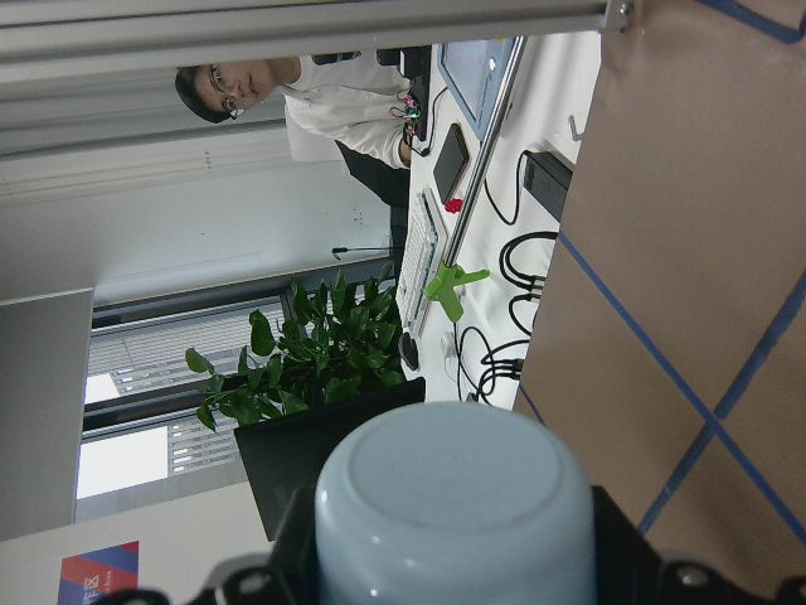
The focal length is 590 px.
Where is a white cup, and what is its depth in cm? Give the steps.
Location: (455, 503)
Opposite edges: (316, 503), (591, 503)
Size in the image = 591 - 316 = 275 px
True size ≈ 5.6 cm
Depth = focal length · true size / size in the image = 590 · 5.6 / 275 = 12.0 cm
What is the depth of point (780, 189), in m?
0.345
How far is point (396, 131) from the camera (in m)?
1.594
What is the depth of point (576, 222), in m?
0.559
